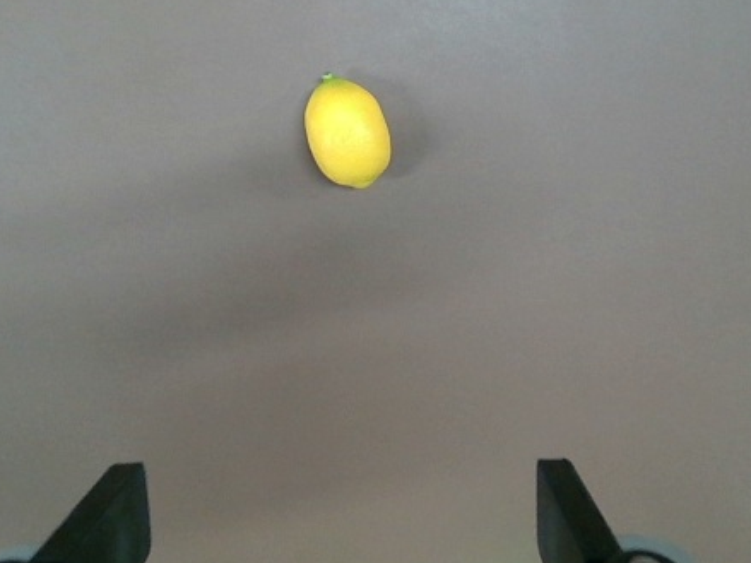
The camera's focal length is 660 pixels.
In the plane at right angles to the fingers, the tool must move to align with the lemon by 1.9 centimetres left and 10.5 centimetres up.
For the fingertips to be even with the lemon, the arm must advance 34.2 centimetres.
